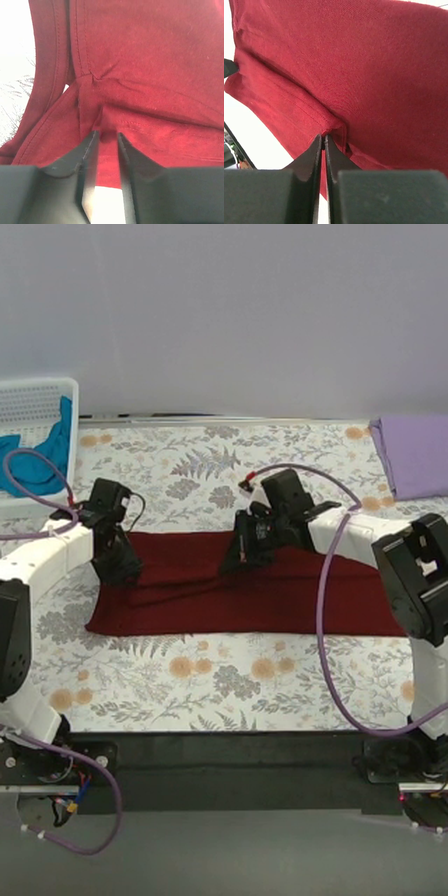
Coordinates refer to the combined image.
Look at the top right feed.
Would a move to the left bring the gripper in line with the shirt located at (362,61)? No
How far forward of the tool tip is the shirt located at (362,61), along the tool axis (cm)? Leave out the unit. 3.1
